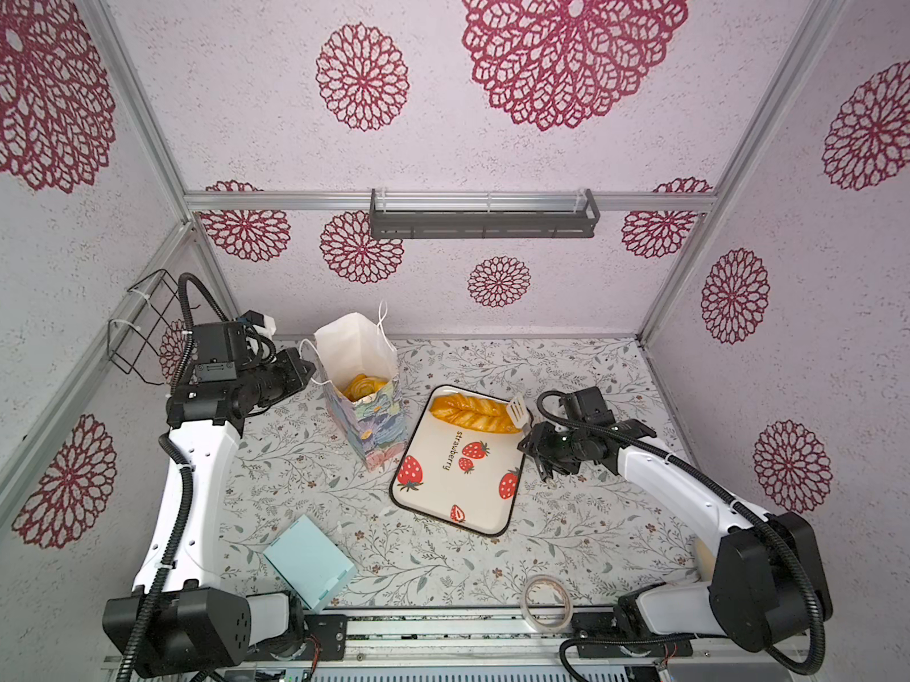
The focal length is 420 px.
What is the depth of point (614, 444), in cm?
60.4
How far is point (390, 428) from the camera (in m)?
0.902
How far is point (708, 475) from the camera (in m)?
1.013
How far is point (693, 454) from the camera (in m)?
1.054
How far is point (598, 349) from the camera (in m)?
1.220
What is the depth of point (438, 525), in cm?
89.2
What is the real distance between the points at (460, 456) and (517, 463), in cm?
13.1
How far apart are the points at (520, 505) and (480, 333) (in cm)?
55.1
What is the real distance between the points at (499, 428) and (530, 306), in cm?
40.6
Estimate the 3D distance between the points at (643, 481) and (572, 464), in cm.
22.3
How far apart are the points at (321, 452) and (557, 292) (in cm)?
76.1
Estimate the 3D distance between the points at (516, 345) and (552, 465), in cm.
51.1
